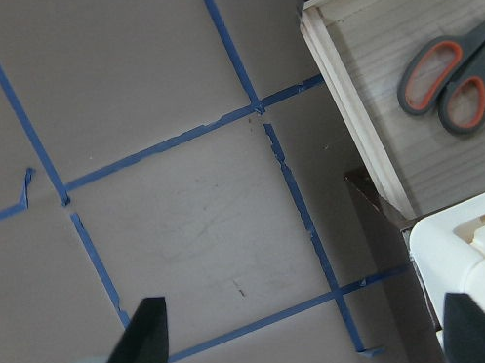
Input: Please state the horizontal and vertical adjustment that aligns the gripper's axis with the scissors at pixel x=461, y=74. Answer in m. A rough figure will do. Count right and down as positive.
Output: (0.15, -0.09)
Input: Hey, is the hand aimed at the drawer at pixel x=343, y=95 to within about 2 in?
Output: no
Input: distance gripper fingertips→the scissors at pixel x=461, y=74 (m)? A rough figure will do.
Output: 0.31
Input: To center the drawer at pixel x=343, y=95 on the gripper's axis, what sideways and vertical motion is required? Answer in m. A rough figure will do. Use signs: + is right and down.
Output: (0.05, -0.07)
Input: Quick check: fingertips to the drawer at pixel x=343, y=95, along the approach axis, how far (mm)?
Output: 238
